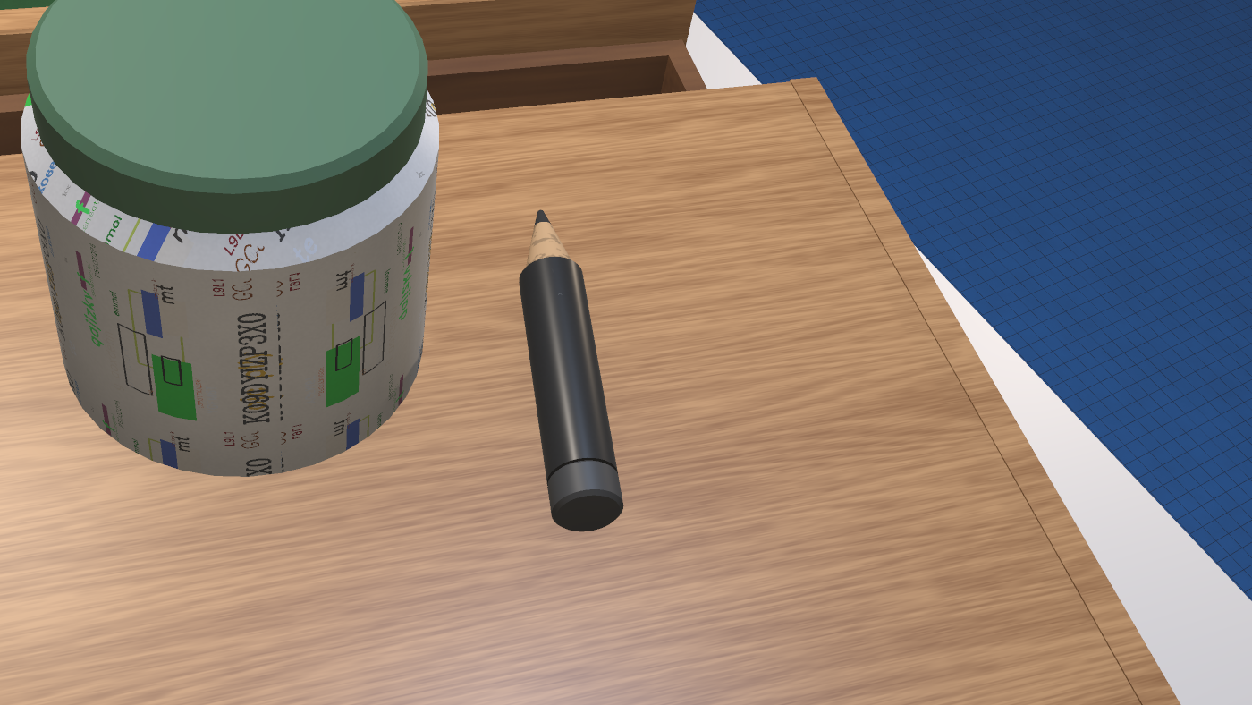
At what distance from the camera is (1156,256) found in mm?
2064

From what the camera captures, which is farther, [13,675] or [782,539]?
[782,539]

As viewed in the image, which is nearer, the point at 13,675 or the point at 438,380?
the point at 13,675

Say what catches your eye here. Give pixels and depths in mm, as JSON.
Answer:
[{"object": "jar", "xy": [233, 220], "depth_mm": 298}]

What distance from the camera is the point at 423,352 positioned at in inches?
15.63

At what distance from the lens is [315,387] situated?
340 millimetres

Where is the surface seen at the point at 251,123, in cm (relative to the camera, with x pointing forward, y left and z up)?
(30.3, 7.4, 4.6)

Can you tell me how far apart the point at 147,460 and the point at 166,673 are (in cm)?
5.7

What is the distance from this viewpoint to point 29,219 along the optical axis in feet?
1.332

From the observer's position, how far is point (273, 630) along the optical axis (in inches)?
13.36

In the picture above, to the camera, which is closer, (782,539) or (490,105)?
(782,539)

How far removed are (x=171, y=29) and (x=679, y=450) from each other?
0.159 metres

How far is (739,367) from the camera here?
1.347ft

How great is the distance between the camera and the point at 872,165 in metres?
2.096

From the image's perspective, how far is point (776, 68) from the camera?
2.201 m

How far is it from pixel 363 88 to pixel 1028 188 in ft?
6.262

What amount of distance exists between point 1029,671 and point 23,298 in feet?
0.872

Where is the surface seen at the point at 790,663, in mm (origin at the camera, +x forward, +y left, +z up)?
(354, -38, -72)
